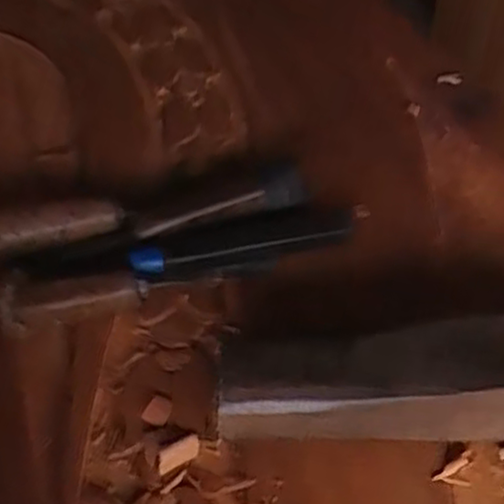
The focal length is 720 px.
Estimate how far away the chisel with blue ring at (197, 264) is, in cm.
48.0
